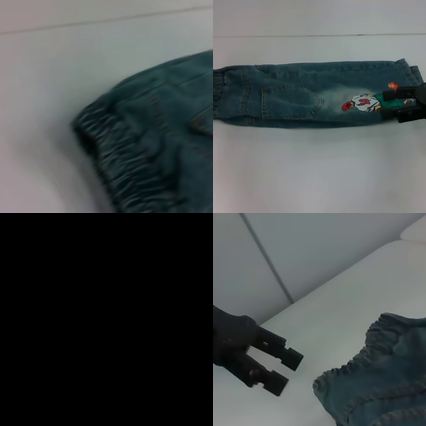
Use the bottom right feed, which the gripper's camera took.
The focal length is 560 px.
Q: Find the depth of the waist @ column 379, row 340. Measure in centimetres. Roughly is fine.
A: 62
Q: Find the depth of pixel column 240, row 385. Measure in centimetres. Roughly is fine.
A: 75
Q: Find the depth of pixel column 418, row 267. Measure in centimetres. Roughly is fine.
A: 81
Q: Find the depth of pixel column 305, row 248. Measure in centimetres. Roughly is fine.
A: 91
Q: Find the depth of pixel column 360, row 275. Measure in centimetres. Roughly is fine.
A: 88
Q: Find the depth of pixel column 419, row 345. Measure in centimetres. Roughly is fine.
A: 59
